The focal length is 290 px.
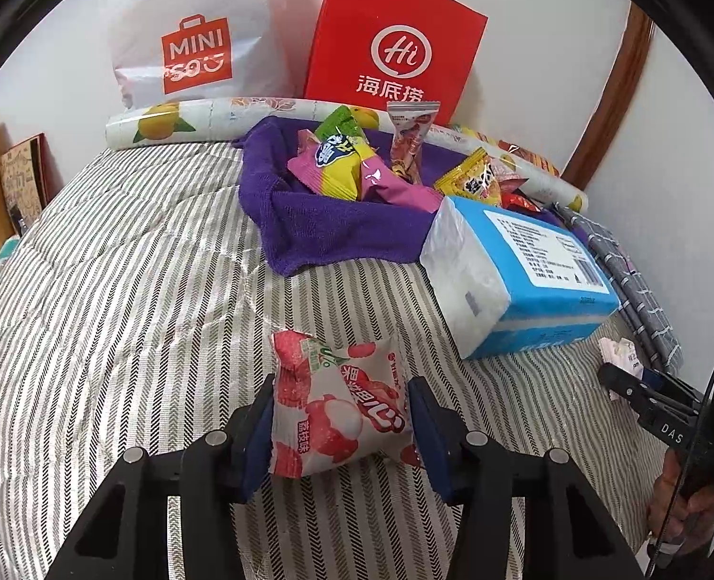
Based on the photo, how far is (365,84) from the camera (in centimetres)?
33.1

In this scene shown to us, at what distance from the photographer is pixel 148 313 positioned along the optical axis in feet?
0.422

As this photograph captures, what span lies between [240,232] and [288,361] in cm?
11.8

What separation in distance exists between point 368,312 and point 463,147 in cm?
33.0

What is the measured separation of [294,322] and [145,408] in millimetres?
88

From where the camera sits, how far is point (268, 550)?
0.235 ft

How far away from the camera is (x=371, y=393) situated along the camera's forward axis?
0.346ft

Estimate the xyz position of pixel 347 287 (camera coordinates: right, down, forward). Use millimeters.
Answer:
(-5, -1, 176)

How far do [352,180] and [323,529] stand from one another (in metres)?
0.188

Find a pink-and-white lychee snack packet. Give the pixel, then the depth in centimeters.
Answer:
[336,405], 9.7 centimeters

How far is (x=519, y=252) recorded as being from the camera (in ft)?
0.475

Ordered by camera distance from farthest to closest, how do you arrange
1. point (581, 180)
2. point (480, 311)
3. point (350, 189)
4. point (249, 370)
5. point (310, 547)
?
point (581, 180)
point (350, 189)
point (480, 311)
point (249, 370)
point (310, 547)

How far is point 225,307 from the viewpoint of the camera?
14.4cm

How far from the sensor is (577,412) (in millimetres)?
148

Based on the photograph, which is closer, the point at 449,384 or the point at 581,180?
the point at 449,384

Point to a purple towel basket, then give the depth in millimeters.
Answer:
(302,225), 167 millimeters

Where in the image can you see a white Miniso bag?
(193, 54)

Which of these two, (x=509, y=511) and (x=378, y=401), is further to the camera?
(x=378, y=401)

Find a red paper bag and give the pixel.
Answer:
[393,49]

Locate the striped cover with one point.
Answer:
(112,287)

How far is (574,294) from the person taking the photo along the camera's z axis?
0.462ft

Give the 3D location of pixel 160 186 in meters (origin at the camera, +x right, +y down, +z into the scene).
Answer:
(-0.179, -0.099, 0.213)

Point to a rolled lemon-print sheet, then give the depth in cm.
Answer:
(170,125), 25.1 cm
